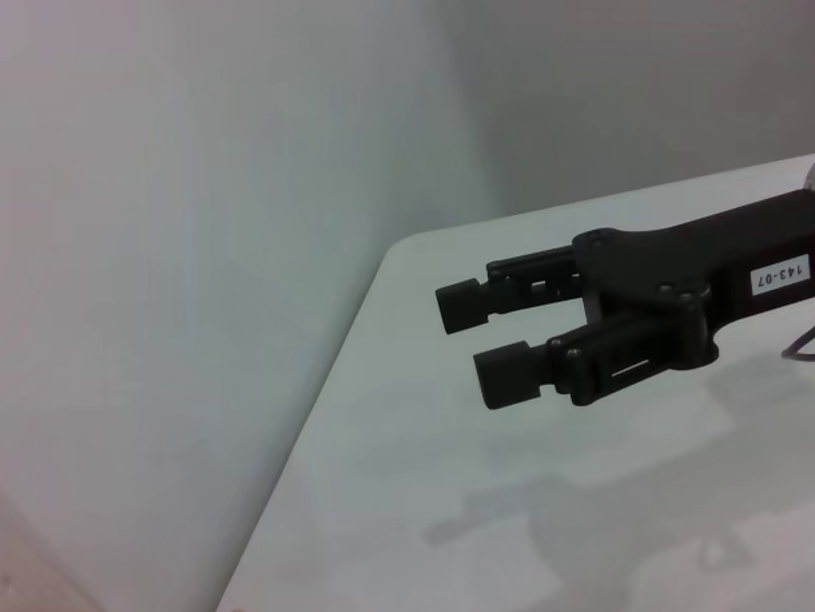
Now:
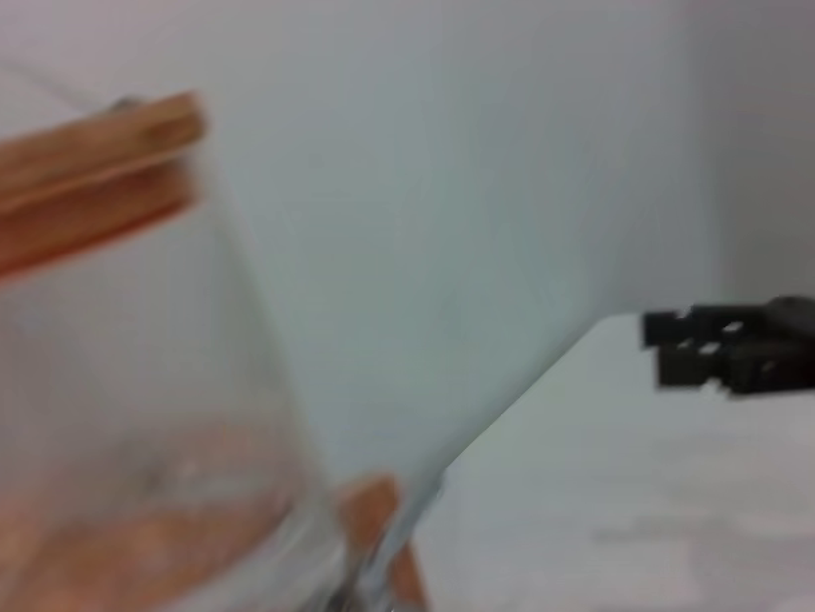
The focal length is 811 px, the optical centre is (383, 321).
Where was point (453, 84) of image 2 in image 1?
[161, 35]
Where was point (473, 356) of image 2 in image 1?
[273, 352]
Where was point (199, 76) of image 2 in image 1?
out of view
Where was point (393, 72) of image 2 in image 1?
[78, 37]
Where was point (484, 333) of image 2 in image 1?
[278, 321]
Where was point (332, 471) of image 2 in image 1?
[147, 559]
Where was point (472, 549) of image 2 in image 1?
[345, 608]
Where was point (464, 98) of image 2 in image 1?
[179, 49]
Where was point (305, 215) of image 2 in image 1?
[14, 261]
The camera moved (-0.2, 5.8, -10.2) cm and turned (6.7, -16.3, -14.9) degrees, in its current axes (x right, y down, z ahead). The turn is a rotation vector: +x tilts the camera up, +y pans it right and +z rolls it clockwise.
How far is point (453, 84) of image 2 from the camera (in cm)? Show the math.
Match in image 1: (161, 35)
Lens distortion: small
Without the rotation = (161, 35) rotated by (-6.7, 16.3, 14.9) degrees = (462, 128)
Shift in y = 128 − 84 = 44 px
Pixels from centre = 128 − 321 = -193 px
Depth = (focal length × move down − pixels from centre × move ahead) ÷ shift = (811 × 5.8 − (-193) × (-10.2)) ÷ 44 = (4703.8 − 1968.6) ÷ 44 = 2735.2 ÷ 44 = 62.2 cm
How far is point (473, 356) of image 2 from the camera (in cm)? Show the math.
Match in image 1: (273, 352)
Lens distortion: small
Without the rotation = (273, 352) rotated by (-6.7, 16.3, 14.9) degrees = (486, 448)
Shift in y = 448 − 356 = 92 px
Pixels from centre = 448 − 321 = 127 px
Depth = (focal length × move down − pixels from centre × move ahead) ÷ shift = (811 × 5.8 − 127 × (-10.2)) ÷ 92 = (4703.8 − (-1295.4)) ÷ 92 = 5999.2 ÷ 92 = 65.2 cm
